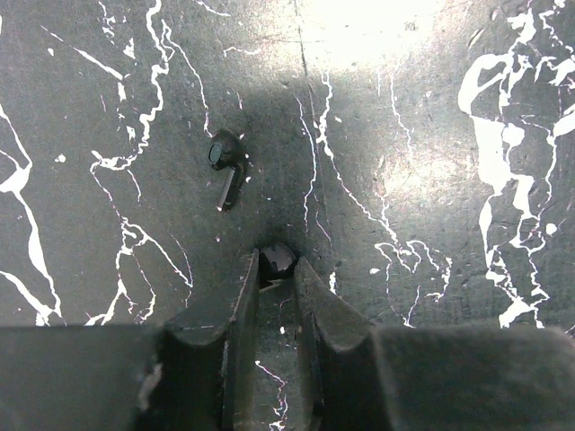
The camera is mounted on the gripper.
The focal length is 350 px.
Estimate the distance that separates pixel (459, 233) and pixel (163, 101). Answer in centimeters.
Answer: 12.7cm.
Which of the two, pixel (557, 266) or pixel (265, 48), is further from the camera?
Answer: Pixel (557, 266).
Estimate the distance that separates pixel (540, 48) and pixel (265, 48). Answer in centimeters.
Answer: 9.5cm.
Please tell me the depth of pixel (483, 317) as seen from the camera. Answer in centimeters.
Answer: 15.6cm.
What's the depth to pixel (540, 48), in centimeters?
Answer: 12.0cm.
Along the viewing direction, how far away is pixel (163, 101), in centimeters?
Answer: 13.1cm.
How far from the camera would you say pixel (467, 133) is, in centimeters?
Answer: 13.0cm.
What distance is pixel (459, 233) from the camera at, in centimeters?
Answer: 14.3cm.
